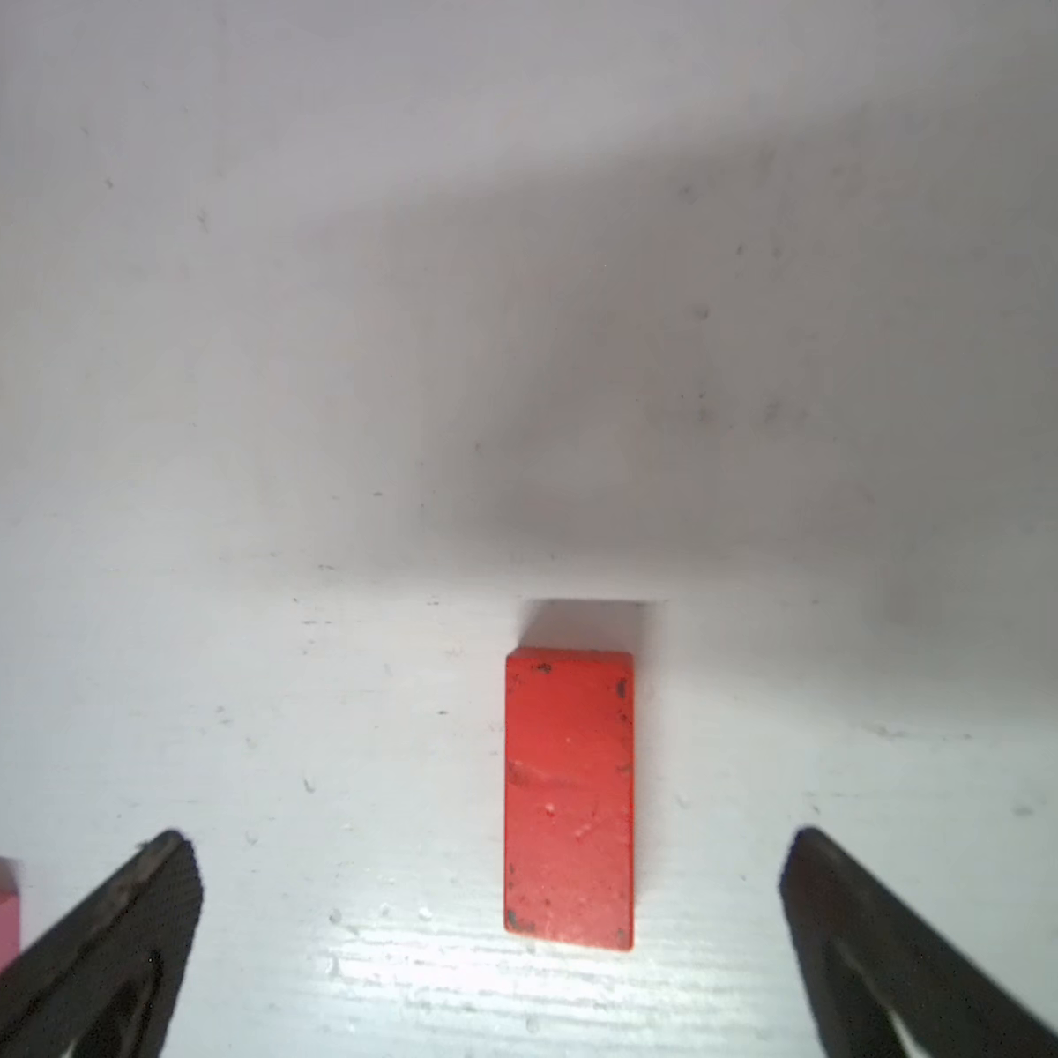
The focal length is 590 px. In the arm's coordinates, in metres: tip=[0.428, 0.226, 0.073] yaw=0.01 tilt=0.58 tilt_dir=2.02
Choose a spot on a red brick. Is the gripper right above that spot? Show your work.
Red brick: at (567, 796)
Where the gripper would land: (544, 770)
Offset right in the image ≈ 0.006 m
Offset up in the image ≈ -0.005 m
Image right, in the arm's axes = (cos(yaw), sin(yaw)) = (cos(0.01), sin(0.01)) = (1.000, 0.010)
Image up, in the arm's axes = (-sin(yaw), cos(yaw)) = (-0.010, 1.000)
Move = offset right * image right + offset up * image up = 0.006 * (1.000, 0.010) + (-0.005) * (-0.010, 1.000) = (0.006, -0.005) m
New position = tip + move = (0.428, 0.226) + (0.006, -0.005) = (0.434, 0.221) m
Distance to move = sqrt(0.006^2 + (-0.005)^2) = 0.008 m
Lined up (within 0.02 m)? 0.008 < 0.02, so yes
